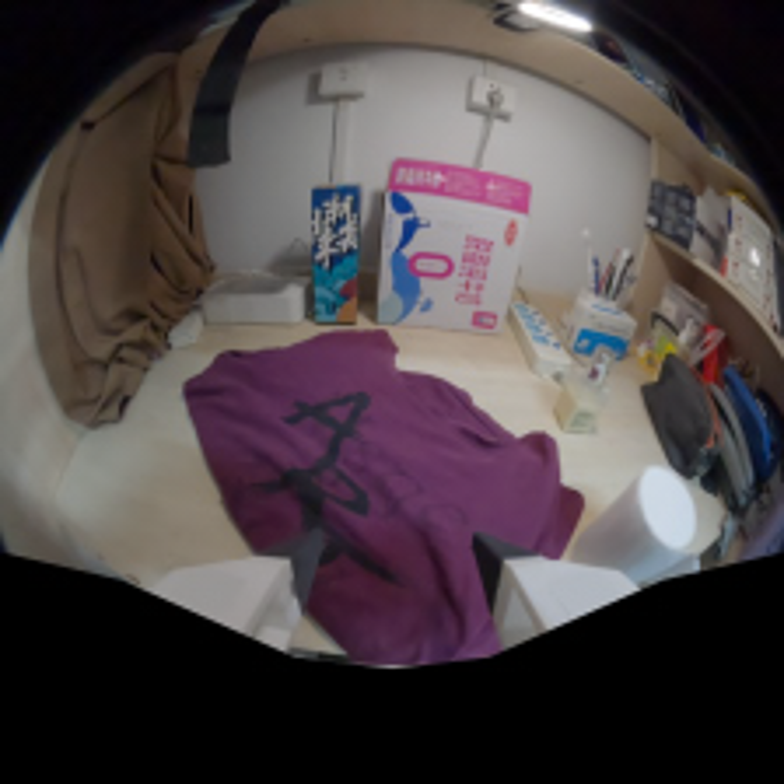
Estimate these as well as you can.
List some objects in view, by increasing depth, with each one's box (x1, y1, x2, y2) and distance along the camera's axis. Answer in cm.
1. small glass bottle: [553, 346, 616, 434]; 32.0 cm
2. blue box: [312, 186, 360, 326]; 37.4 cm
3. pink and white box: [378, 161, 532, 332]; 40.6 cm
4. white and blue box: [567, 290, 637, 360]; 46.3 cm

